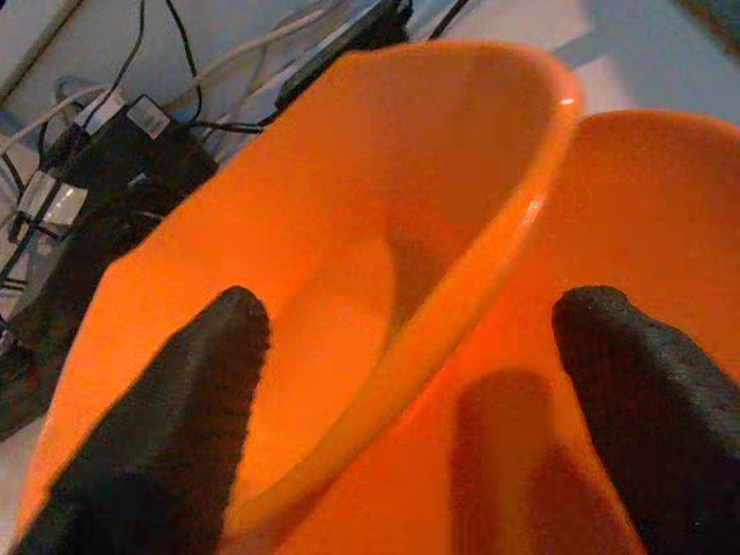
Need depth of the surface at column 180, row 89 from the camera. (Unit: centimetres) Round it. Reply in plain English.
Measured from the camera, the surface at column 180, row 89 is 48 cm away.
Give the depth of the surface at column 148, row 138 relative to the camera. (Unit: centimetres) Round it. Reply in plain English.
In this image, the depth of the surface at column 148, row 138 is roughly 45 cm.
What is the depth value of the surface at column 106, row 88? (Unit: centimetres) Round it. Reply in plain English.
The surface at column 106, row 88 is at a depth of 49 cm.
